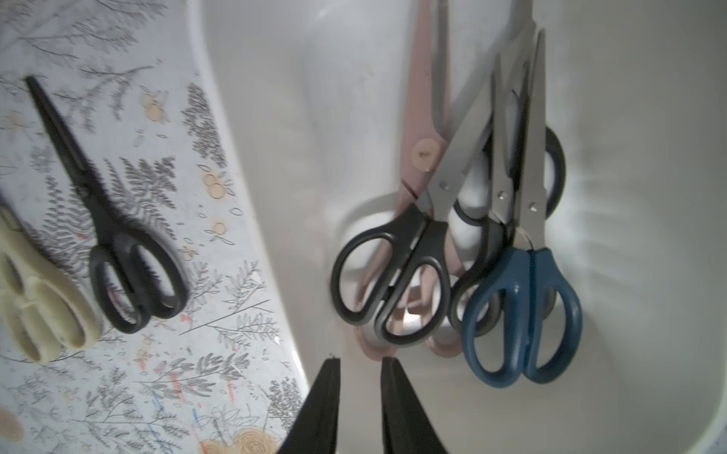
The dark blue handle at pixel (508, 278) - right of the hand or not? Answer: Yes.
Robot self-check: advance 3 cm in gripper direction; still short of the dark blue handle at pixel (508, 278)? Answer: Yes.
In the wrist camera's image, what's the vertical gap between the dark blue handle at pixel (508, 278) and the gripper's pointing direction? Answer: 0.8 cm up in the wrist view.
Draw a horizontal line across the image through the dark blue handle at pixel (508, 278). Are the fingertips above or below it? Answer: The fingertips appear below the dark blue handle at pixel (508, 278) in the image.
